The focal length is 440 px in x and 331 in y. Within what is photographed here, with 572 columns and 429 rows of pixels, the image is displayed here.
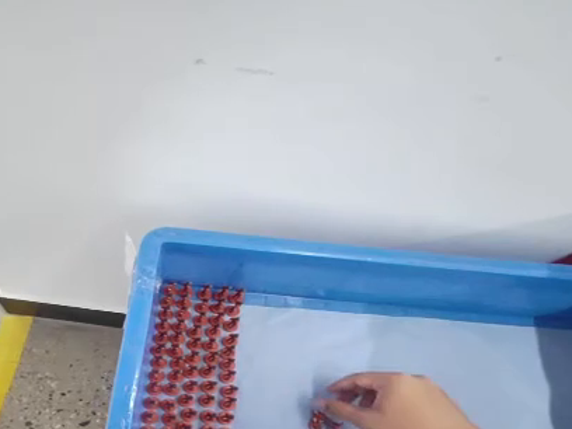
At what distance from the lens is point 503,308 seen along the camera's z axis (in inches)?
24.55

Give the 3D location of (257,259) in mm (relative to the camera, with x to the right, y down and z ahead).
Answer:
(-28, 61, 499)

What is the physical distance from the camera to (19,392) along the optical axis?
2.491ft

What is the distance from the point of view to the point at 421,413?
1.181 feet

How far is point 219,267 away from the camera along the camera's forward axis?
0.493m

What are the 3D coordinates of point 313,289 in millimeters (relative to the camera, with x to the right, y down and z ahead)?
(35, 111, 529)

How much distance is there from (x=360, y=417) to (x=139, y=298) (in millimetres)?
255

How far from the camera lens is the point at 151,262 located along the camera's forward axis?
1.299 ft

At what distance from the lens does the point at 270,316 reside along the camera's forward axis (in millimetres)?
508

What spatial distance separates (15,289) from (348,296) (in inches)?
26.55

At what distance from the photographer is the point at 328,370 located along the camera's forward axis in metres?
0.482

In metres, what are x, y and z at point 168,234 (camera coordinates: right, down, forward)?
(-0.111, 0.020, 0.429)

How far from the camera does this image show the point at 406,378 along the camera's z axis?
393 millimetres

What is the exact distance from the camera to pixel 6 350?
818 mm
